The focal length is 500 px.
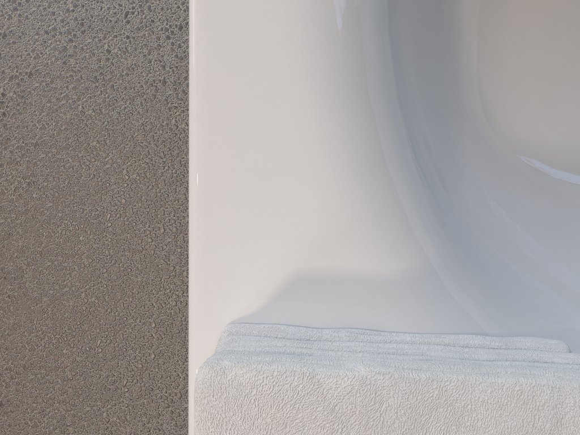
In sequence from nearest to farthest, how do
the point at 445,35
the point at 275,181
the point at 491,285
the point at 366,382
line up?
1. the point at 366,382
2. the point at 275,181
3. the point at 491,285
4. the point at 445,35

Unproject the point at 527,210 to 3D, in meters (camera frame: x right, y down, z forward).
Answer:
(0.40, 0.00, 0.84)

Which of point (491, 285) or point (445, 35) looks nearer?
point (491, 285)

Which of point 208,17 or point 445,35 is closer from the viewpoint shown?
point 208,17

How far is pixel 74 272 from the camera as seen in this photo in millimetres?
959

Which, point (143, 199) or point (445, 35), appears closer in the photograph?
point (445, 35)

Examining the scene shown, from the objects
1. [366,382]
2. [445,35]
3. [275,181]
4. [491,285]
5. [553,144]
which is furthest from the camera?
[553,144]

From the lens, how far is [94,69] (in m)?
0.96

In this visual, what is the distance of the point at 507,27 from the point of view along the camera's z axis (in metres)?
0.93

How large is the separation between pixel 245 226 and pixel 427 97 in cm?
49

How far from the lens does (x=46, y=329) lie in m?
0.96

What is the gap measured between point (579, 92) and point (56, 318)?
1072mm

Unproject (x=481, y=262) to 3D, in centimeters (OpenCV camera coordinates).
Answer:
(23, 6, 60)

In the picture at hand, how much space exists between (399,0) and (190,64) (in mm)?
401

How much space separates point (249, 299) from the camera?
0.45m

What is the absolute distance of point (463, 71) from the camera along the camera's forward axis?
90 centimetres

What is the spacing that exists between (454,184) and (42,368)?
0.82 meters

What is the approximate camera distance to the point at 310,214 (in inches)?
17.9

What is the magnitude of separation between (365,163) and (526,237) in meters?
0.43

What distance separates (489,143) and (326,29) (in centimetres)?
55

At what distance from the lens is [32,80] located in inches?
37.9

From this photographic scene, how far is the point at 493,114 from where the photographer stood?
0.93m

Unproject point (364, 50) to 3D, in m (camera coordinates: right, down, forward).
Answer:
(0.07, -0.16, 0.48)
